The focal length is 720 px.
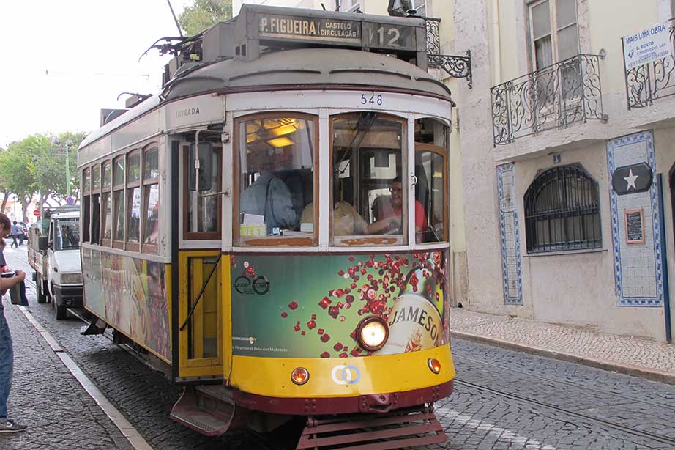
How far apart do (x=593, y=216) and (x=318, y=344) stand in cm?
857

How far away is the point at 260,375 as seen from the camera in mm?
5094

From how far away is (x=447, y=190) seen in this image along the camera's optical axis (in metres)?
5.90

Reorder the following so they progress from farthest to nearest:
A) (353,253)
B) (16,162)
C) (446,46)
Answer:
1. (16,162)
2. (446,46)
3. (353,253)

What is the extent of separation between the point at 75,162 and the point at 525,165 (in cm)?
5153

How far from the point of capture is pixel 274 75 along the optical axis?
5.24 metres

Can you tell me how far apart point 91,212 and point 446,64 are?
8314 mm

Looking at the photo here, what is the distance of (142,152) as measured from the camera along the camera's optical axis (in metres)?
6.82

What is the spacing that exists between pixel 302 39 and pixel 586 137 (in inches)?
293

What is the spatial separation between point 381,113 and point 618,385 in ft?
16.5

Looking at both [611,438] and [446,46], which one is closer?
[611,438]

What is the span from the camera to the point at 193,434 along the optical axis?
6.32m

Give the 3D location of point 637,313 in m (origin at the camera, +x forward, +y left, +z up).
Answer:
(11.32, -4.74, -1.40)

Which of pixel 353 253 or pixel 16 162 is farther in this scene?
pixel 16 162

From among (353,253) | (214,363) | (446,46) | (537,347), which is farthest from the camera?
(446,46)

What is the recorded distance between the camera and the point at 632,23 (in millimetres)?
11375

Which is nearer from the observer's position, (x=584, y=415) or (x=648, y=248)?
(x=584, y=415)

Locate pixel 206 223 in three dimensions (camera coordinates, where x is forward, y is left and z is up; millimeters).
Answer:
(6156, 1130, 16)

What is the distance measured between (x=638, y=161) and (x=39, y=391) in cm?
916

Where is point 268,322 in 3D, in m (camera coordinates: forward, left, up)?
(5.13, 0.50, -0.70)

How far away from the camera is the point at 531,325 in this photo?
13039mm

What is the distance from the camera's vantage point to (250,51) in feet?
17.9

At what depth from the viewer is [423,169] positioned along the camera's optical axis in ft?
18.3
